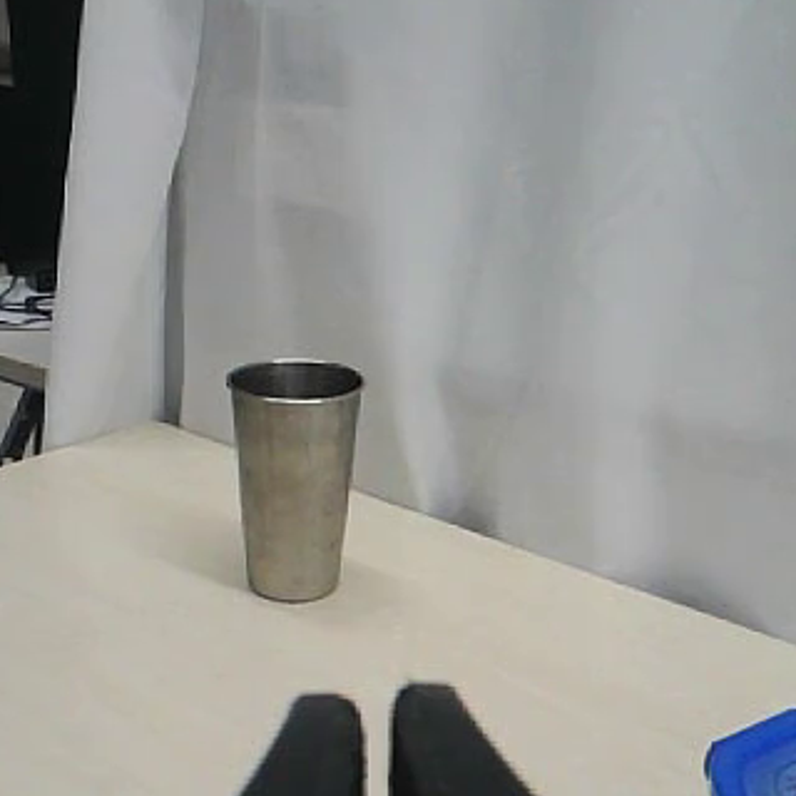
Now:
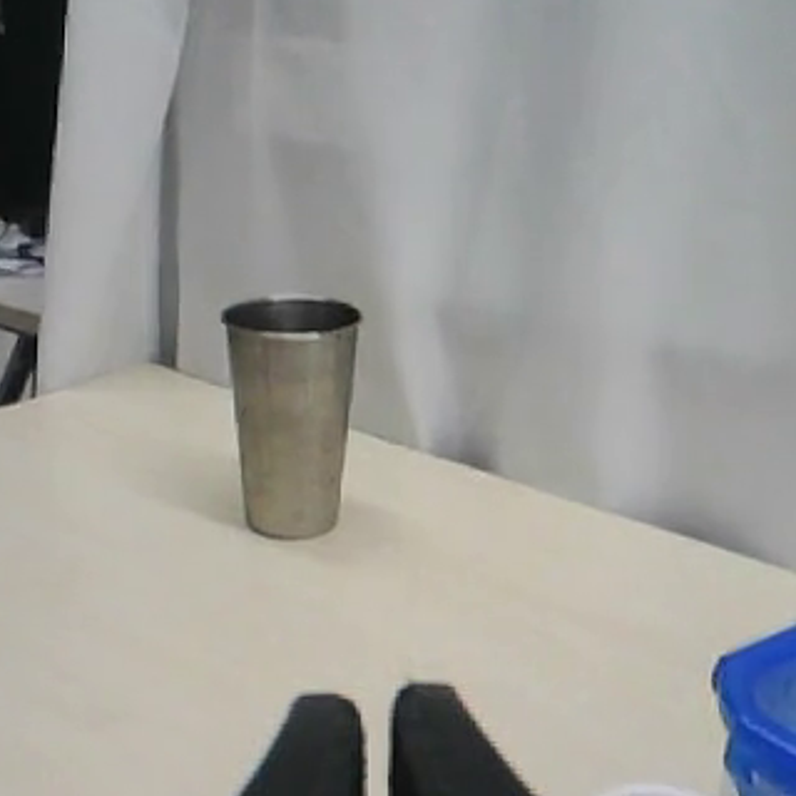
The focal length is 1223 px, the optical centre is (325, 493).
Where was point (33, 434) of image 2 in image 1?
[38, 491]
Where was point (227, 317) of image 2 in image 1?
[232, 380]
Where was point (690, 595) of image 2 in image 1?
[685, 663]
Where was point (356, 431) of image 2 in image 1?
[357, 492]
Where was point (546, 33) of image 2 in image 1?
[545, 111]
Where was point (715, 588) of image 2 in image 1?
[710, 656]
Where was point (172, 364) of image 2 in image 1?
[176, 422]
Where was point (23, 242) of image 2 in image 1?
[30, 295]
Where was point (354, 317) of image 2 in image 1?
[356, 382]
